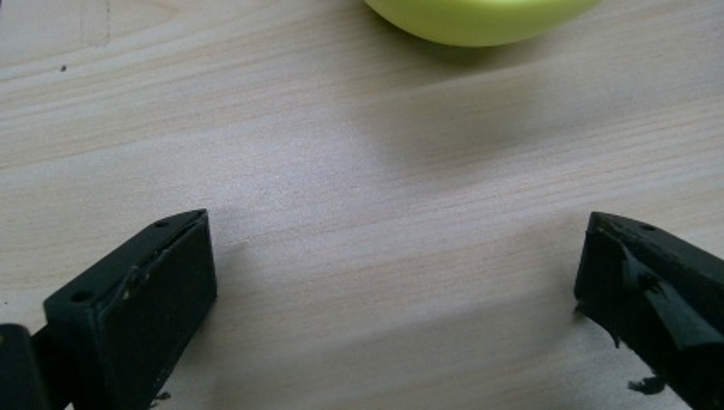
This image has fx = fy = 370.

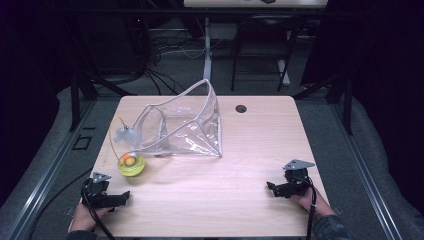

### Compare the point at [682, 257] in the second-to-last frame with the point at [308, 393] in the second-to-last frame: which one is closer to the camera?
point at [682, 257] in the second-to-last frame

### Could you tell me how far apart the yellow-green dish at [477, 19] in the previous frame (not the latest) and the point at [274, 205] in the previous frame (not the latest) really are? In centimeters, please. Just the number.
7.1

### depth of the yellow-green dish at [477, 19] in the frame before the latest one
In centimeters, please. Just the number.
8.7

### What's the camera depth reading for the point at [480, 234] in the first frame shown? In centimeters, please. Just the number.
10.2

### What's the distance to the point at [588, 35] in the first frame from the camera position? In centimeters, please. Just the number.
12.5

